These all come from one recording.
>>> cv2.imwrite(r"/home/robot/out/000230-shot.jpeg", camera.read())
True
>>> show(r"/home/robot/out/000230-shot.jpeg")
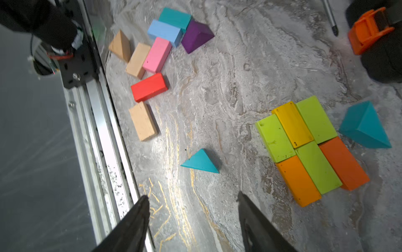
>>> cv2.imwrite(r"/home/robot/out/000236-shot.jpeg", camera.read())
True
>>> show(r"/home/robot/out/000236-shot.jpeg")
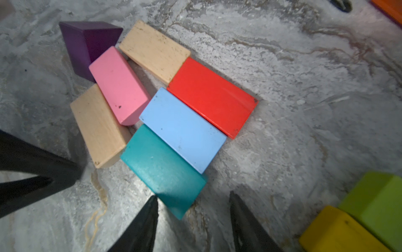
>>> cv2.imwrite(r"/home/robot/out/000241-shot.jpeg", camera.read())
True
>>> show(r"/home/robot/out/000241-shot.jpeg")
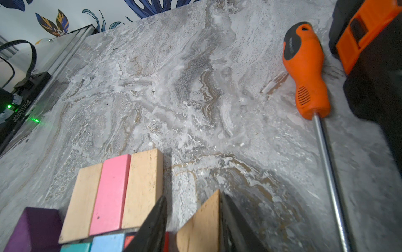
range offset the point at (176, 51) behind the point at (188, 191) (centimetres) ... 11.7
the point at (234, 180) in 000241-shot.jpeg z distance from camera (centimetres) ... 11.9
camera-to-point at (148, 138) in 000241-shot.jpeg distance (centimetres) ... 16.2
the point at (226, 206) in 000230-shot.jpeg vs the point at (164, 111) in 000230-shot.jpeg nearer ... point at (226, 206) in 000230-shot.jpeg
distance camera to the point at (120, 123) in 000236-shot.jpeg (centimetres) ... 10.7
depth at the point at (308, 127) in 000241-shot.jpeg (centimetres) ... 12.7
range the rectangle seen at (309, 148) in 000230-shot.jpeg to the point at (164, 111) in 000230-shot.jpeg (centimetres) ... 22.8
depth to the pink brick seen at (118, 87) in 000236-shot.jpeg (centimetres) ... 11.2
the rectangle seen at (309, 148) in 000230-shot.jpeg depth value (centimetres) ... 19.8
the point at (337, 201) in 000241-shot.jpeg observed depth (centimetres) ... 9.6
